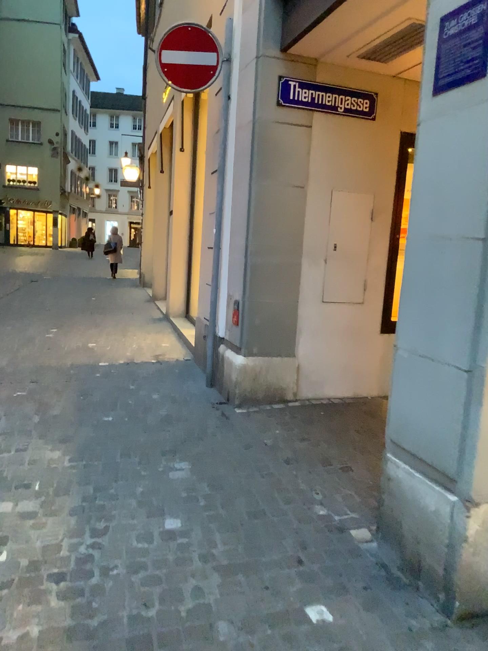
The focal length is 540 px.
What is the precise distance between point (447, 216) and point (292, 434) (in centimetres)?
213

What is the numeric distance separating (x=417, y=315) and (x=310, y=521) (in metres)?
1.11

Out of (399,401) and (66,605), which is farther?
(399,401)

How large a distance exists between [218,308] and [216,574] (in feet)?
9.47

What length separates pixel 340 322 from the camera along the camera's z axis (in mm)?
4465

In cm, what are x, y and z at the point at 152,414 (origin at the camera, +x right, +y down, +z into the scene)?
(-67, 71, 398)

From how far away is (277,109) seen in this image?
159 inches

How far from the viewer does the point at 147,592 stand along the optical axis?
198cm

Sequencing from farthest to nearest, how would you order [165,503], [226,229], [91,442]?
[226,229] → [91,442] → [165,503]

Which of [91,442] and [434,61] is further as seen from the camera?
[91,442]

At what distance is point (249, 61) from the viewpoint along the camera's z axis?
156 inches

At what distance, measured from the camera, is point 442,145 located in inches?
76.5

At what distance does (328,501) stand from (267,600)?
0.84 metres

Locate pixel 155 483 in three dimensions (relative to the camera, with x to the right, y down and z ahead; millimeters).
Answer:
(-467, 875, 2865)

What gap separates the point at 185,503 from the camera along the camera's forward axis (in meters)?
2.66

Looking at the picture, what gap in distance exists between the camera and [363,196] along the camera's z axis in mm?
4383

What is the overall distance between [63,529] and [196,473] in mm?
831

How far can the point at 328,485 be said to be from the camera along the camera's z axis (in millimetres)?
2898

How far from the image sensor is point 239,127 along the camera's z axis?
4090mm

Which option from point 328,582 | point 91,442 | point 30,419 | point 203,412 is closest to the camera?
point 328,582

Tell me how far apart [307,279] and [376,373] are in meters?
1.06

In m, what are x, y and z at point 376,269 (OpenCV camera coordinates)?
(1.11, -0.41, 4.50)

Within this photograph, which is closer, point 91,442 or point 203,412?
point 91,442
